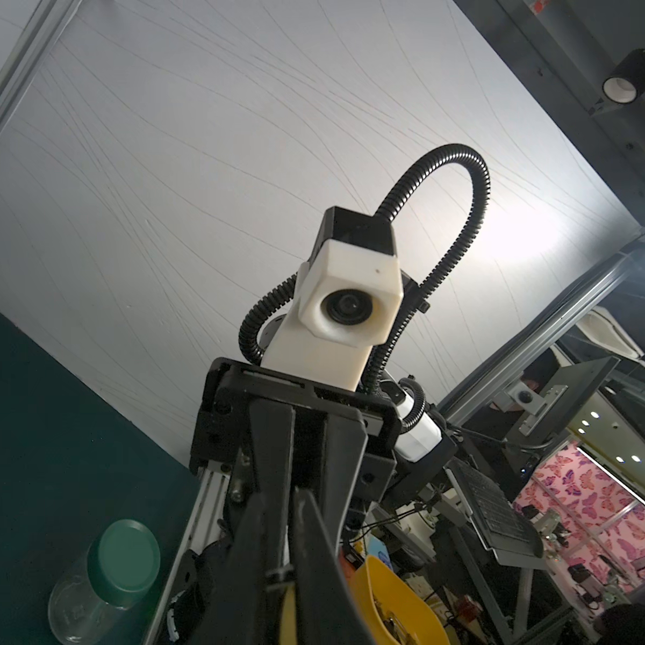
Whether the green lid is to the gripper's right. True or false? -> False.
What forward advance puts the fingertips level with the green lid, in cm? -> 18.1
For alignment with the green lid, how much vertical motion in the tool frame does the gripper need, in cm? Count down as positive. -> 33.5
